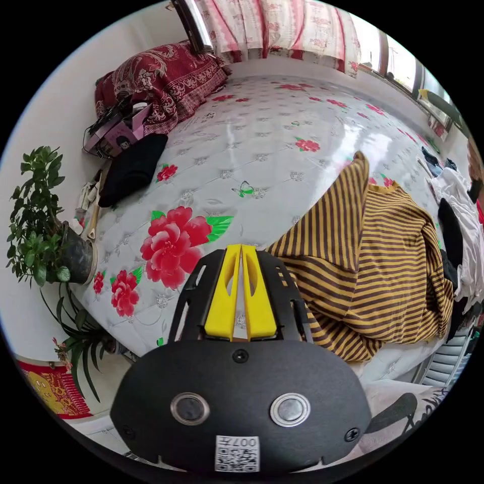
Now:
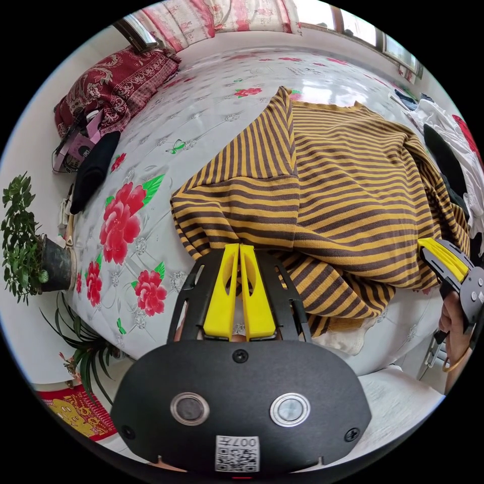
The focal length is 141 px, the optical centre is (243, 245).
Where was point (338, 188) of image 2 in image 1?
[368, 276]
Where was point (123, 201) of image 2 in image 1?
[179, 226]
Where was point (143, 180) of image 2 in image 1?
[206, 213]
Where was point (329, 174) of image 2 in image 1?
[365, 264]
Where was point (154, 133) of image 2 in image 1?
[214, 158]
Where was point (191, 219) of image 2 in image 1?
hidden
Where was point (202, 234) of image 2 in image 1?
hidden
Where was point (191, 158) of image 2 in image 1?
[262, 212]
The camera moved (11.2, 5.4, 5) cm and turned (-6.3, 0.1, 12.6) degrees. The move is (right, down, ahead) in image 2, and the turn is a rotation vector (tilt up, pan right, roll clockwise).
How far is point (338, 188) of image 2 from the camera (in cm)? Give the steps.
Same point in image 1: (368, 276)
Lens distortion: too large to triangulate
Depth by eye ≈ 14.5 cm
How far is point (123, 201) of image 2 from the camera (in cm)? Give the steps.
Same point in image 1: (179, 226)
Lens distortion: too large to triangulate
Depth by eye ≈ 23.8 cm
